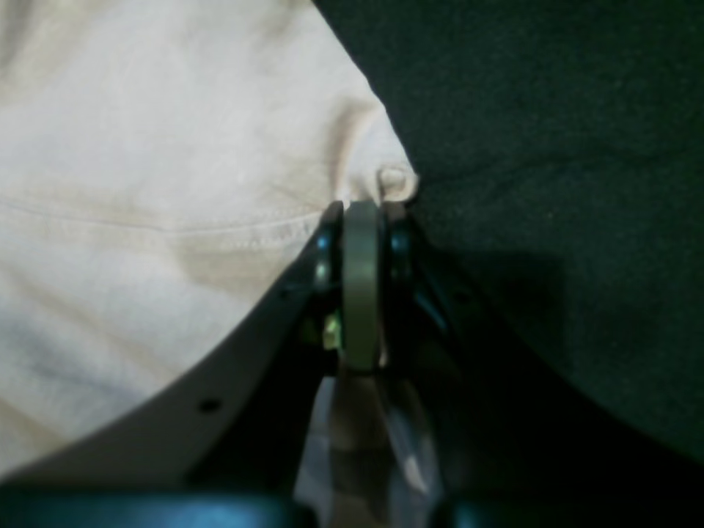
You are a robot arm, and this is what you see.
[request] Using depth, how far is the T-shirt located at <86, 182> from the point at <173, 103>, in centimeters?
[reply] 3.8 cm
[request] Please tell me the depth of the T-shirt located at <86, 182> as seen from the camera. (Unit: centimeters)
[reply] 13.0 cm
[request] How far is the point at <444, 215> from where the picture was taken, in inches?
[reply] 4.6 in
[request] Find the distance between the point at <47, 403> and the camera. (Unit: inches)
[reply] 5.6 in
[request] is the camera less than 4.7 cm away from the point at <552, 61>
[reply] nope
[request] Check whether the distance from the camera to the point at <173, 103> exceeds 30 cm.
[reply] nope
